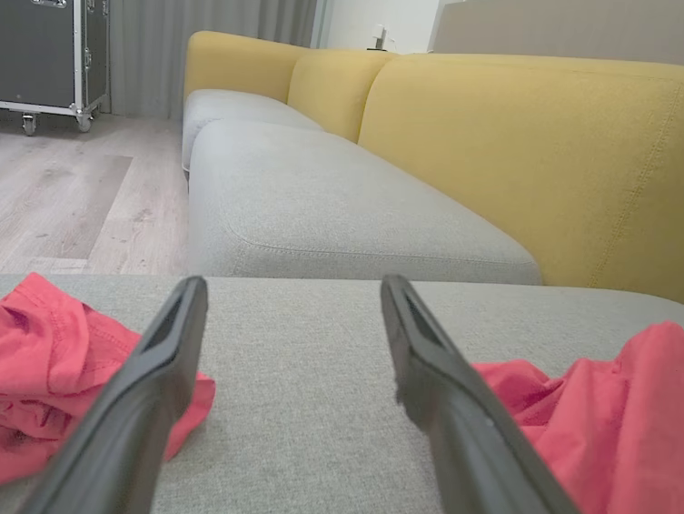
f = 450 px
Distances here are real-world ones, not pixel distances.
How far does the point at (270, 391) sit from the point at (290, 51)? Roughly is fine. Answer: 2.7 m.
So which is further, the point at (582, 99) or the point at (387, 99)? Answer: The point at (387, 99).
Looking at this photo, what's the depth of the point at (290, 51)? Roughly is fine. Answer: 2.6 m.
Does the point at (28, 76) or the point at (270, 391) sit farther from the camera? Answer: The point at (28, 76).
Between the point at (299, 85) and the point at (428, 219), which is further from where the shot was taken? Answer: The point at (299, 85).
